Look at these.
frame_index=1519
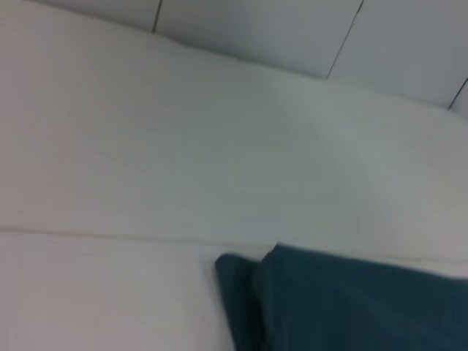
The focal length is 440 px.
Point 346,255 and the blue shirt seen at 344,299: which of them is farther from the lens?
Point 346,255
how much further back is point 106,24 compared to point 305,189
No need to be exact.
0.28 meters
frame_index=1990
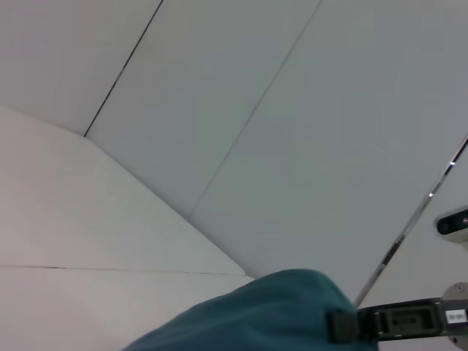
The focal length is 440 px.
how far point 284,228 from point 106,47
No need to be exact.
0.61 meters
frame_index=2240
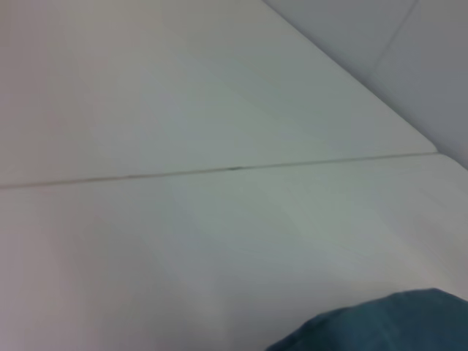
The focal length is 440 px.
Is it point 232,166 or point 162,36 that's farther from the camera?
Point 162,36
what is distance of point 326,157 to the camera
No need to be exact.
0.53 meters
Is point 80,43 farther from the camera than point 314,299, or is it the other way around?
Point 80,43
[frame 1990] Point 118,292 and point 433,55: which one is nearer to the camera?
Point 118,292
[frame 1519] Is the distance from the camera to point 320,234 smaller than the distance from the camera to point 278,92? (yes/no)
Yes
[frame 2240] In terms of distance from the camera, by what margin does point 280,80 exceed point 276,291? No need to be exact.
0.35 meters
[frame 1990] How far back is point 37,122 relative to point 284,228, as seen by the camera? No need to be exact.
0.14 meters
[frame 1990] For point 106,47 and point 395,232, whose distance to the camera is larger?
Point 106,47
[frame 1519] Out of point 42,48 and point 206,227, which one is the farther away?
Point 42,48
